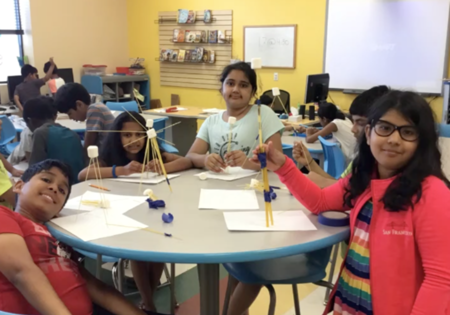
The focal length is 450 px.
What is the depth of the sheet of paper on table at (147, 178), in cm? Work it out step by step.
Opposite edges: (119, 176), (177, 176)
Actual span across the view ≈ 26.3 cm
Span in pixels = 177 - 119 = 58 px
Distance = focal length · actual span / span in pixels = 450 · 26.3 / 58 = 204.1 cm
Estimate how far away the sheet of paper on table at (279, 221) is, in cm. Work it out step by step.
Opposite edges: (225, 220), (310, 220)
Actual span across the view ≈ 27.8 cm
Span in pixels = 310 - 225 = 85 px
Distance = focal length · actual span / span in pixels = 450 · 27.8 / 85 = 147.2 cm
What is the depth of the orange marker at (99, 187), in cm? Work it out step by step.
Opposite edges: (88, 184), (110, 190)
Actual span across the view ≈ 9.3 cm
Span in pixels = √((110 - 88)² + (190 - 184)²) = 23 px
Distance = focal length · actual span / span in pixels = 450 · 9.3 / 23 = 182.0 cm
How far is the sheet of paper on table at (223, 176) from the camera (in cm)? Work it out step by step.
Opposite edges: (195, 174), (255, 174)
Actual span across the view ≈ 28.3 cm
Span in pixels = 255 - 195 = 60 px
Distance = focal length · actual span / span in pixels = 450 · 28.3 / 60 = 212.2 cm
